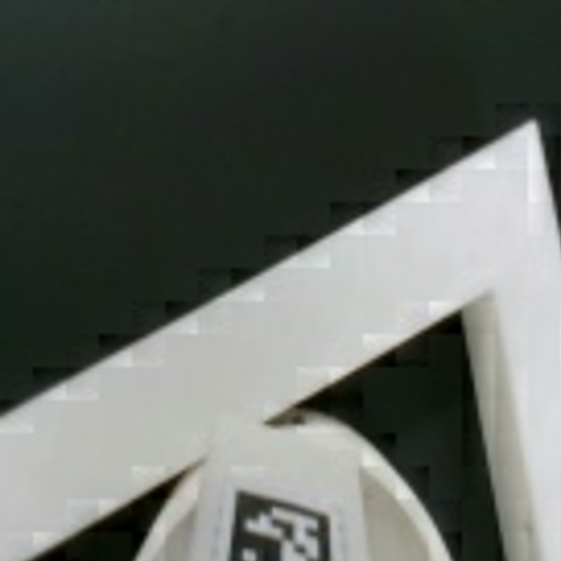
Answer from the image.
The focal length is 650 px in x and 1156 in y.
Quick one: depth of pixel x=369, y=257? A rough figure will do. 163mm
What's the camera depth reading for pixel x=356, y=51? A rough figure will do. 194mm
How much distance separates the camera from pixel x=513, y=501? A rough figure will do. 176mm
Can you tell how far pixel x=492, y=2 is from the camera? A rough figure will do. 197mm
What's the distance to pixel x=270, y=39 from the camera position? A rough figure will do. 193mm
